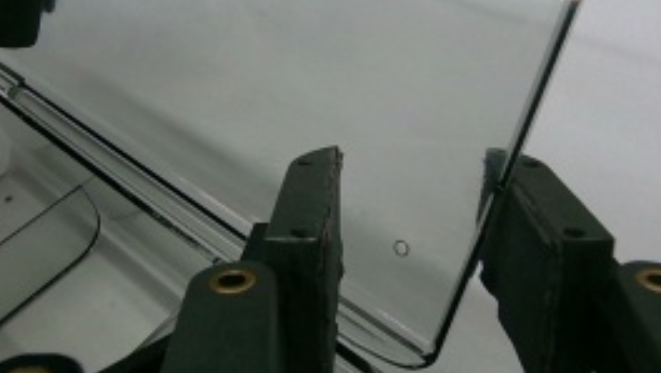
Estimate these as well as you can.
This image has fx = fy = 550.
Of the two, pixel [1, 329] and pixel [592, 36], the farther is pixel [592, 36].
The depth of pixel [1, 178] is 21.3cm.
The distance from the camera to pixel [284, 256] is 7.2cm.
The range from the camera to pixel [622, 224] is 16.7cm.
The photo places pixel [314, 259] at a depth of 7.2cm.
